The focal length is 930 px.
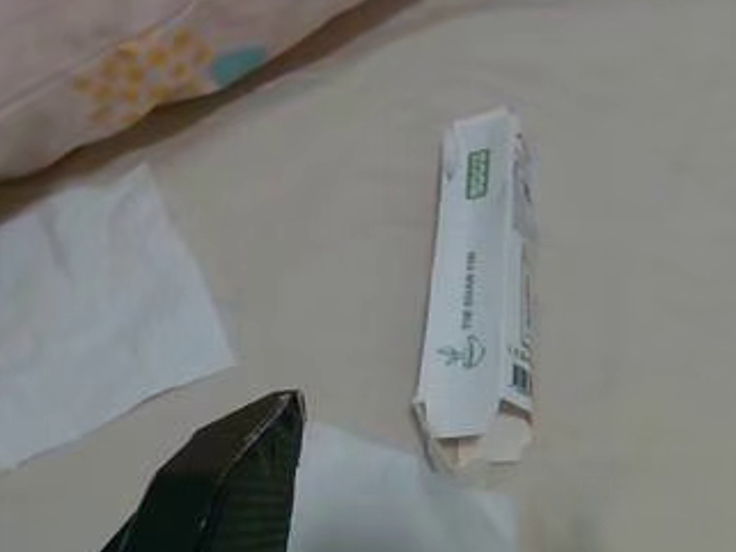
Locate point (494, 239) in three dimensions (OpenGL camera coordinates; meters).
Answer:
(0.050, 0.014, -0.361)

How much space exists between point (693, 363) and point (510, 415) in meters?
0.082

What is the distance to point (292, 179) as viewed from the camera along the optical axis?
16.42 inches

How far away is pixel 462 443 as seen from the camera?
323mm

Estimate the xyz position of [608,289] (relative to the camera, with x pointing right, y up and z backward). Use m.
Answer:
(0.099, -0.006, -0.375)

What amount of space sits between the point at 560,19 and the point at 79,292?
25.5 centimetres

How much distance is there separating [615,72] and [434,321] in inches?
6.75

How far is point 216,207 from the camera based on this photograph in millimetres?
413

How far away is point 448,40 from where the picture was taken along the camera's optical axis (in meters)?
0.450

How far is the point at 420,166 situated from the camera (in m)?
0.415

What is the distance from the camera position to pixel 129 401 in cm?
37.2

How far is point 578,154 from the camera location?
0.411m

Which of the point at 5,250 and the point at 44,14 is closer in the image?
the point at 44,14

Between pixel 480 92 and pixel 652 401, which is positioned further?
pixel 480 92

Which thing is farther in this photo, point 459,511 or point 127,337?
point 127,337

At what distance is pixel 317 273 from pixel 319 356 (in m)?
0.038

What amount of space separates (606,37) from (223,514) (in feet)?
1.337

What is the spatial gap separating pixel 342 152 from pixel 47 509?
18.6cm

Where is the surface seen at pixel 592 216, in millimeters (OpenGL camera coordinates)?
(97, 25, -394)

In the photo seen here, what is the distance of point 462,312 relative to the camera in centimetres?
34.7

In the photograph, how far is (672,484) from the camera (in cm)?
33.0
